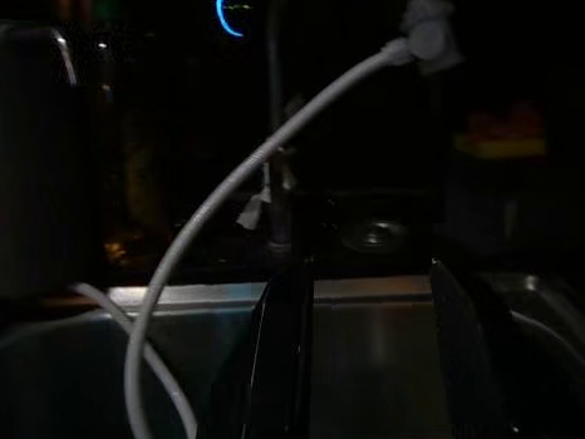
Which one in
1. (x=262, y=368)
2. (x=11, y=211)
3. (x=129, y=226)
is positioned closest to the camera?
(x=262, y=368)

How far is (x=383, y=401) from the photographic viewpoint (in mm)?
525

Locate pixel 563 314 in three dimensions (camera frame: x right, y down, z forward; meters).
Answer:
(0.251, 0.088, 0.460)

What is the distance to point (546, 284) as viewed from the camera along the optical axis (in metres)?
0.494

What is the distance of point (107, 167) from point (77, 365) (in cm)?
19.2

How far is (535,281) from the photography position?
1.657 ft

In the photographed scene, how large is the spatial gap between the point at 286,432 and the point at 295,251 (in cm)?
48.9

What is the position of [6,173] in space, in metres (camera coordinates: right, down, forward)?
(-0.240, -0.039, 0.449)

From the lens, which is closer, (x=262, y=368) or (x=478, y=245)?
(x=262, y=368)

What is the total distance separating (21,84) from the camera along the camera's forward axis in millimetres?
433

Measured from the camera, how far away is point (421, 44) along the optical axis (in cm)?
37.8

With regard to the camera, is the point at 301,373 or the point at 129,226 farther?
the point at 129,226

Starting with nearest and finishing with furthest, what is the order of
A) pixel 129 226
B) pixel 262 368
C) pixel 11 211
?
pixel 262 368
pixel 11 211
pixel 129 226

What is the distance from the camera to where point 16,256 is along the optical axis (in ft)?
1.557

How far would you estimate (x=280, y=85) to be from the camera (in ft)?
1.656

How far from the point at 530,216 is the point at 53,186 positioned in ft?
1.525

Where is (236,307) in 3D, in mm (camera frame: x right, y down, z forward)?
(-54, 86, 509)

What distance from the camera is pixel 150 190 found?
0.531m

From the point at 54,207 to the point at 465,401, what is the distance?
468mm

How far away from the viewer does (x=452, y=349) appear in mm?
90

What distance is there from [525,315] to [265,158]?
0.291 m

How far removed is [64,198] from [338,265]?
269 mm
